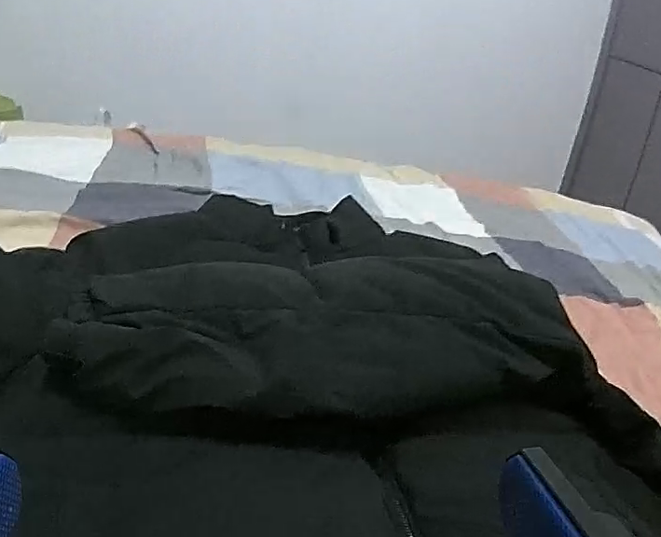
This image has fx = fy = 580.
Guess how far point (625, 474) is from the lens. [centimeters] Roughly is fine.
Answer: 41 cm
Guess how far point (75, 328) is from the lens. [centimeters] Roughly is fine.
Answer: 34 cm
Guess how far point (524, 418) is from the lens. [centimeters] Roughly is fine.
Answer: 44 cm
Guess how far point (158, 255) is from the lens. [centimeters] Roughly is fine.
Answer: 53 cm
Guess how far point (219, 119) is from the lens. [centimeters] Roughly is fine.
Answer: 187 cm
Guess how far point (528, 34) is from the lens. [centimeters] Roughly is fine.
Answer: 190 cm
